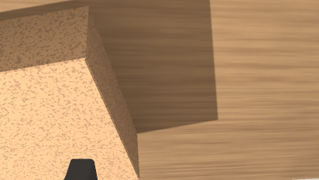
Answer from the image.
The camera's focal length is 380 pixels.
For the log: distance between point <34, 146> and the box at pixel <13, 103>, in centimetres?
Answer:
4.1 centimetres
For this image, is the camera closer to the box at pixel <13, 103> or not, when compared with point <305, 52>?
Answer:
yep
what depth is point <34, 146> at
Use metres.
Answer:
0.228 metres
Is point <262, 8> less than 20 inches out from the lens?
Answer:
yep
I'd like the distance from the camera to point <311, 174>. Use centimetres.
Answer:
38.9 centimetres
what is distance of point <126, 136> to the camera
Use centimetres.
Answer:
24.9 centimetres
